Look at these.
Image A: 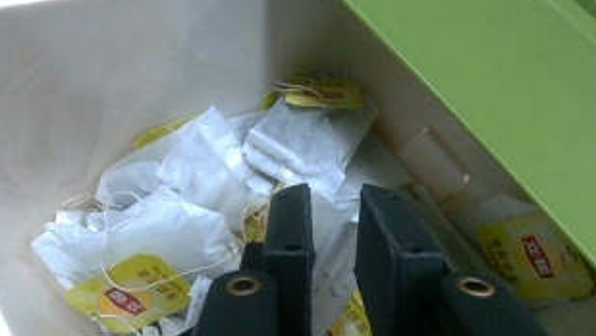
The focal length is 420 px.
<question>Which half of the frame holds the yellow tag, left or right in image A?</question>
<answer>left</answer>
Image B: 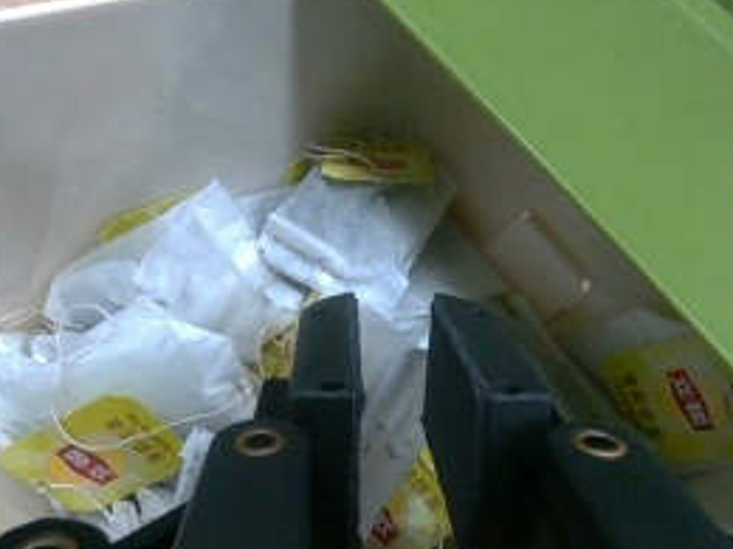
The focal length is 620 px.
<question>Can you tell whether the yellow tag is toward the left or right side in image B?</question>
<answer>left</answer>
